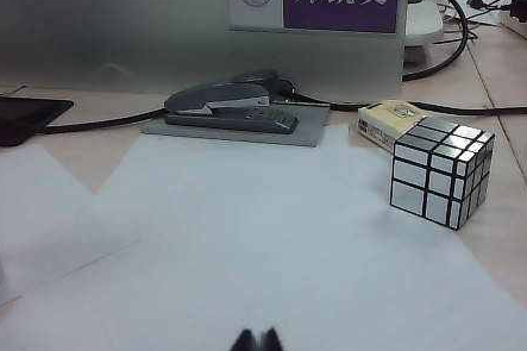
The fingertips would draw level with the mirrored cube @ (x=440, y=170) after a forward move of 254 millimetres.
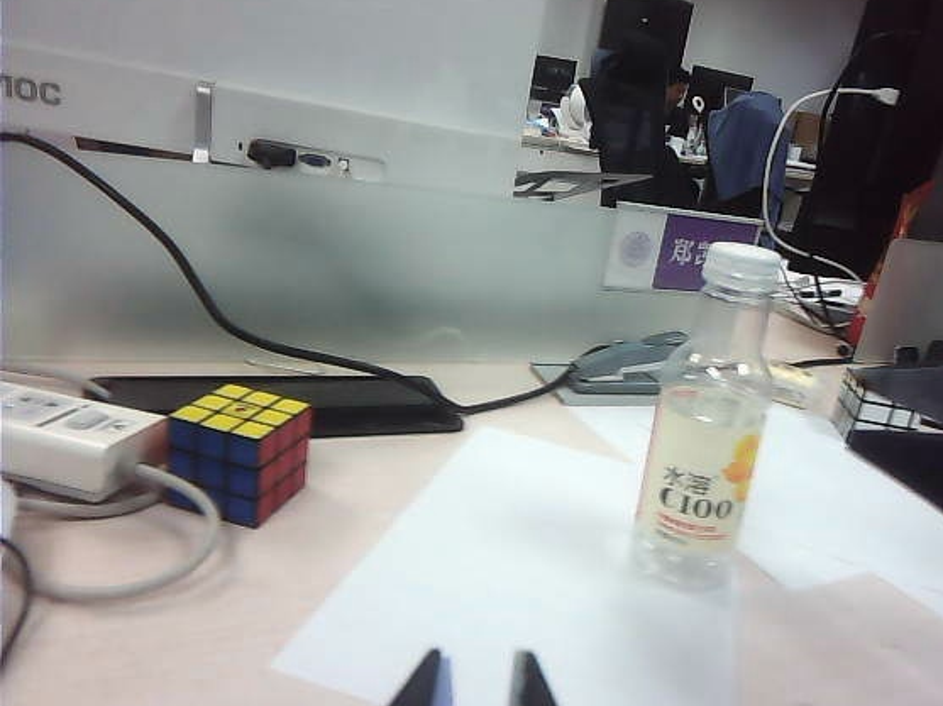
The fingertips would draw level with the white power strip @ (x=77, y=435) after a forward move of 280 millimetres.
